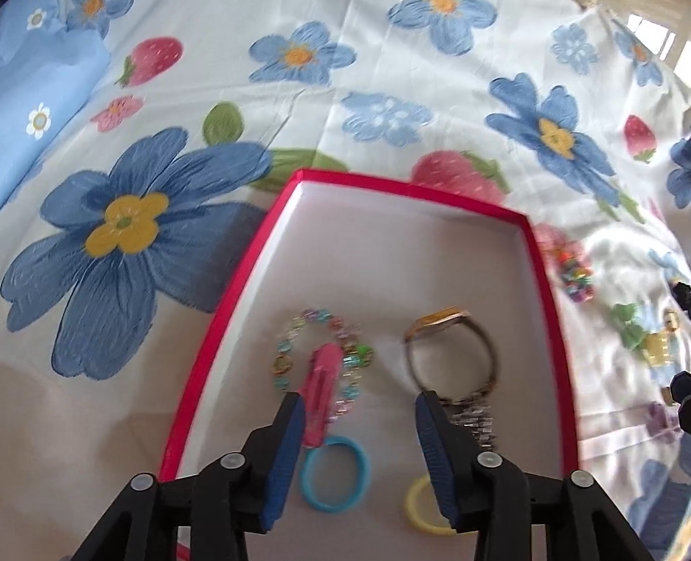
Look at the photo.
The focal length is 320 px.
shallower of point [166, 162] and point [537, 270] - point [537, 270]
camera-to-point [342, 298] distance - 21.5 cm
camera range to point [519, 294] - 22.8 cm
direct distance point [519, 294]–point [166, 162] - 35.0 cm
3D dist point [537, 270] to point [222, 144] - 32.3 cm
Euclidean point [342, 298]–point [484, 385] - 10.8 cm
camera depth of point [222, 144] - 30.2 cm
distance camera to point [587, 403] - 17.1 cm
